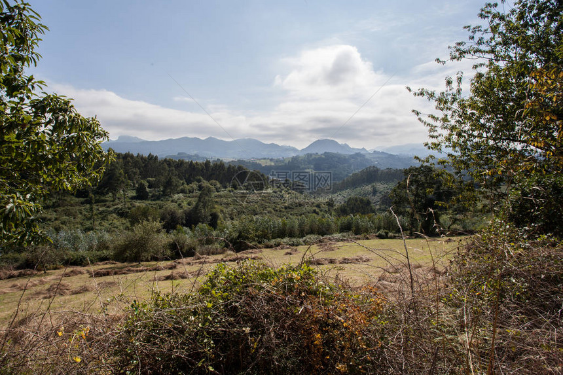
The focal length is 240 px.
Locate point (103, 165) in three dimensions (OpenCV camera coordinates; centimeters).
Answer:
(-373, -47, 511)

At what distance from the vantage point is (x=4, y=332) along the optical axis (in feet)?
11.1

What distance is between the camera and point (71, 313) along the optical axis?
3.36 m

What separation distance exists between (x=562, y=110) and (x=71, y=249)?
1471 inches

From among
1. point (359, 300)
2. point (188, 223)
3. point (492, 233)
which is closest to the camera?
point (359, 300)

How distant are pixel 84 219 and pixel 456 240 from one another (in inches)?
2431

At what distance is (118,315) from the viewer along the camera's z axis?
3365 mm

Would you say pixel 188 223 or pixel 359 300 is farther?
pixel 188 223

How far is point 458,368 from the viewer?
1981mm

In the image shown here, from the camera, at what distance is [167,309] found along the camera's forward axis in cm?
234

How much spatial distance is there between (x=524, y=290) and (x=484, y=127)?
8.14m

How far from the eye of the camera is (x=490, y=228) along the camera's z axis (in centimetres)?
491

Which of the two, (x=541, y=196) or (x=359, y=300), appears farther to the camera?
(x=541, y=196)

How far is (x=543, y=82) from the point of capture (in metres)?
3.95

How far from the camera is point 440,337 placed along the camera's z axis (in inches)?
89.0

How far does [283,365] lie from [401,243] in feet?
81.0

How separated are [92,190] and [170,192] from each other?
57.3ft

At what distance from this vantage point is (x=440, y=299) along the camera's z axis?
2.97m

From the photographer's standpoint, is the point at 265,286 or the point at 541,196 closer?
the point at 265,286

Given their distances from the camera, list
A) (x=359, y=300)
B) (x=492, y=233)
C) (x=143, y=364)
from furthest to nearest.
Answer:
(x=492, y=233), (x=359, y=300), (x=143, y=364)

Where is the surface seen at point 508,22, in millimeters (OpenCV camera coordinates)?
(8500, -6164, 9133)

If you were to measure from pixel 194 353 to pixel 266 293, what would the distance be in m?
0.85

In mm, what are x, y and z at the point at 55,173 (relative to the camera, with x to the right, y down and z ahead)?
(-3846, -245, 4156)
